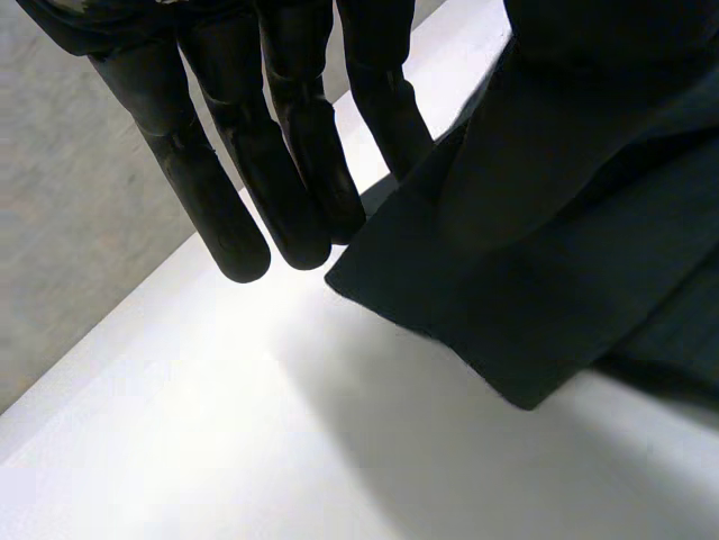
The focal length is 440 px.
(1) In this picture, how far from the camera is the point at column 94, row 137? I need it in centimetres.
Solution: 51.6 cm
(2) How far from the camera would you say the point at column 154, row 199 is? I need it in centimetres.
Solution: 56.4 cm
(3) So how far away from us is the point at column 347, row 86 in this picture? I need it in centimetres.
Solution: 65.0 cm
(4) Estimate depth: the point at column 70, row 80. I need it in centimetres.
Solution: 49.1 cm
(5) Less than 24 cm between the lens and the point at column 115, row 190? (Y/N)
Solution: N
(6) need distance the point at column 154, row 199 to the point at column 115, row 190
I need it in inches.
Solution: 1.8 in
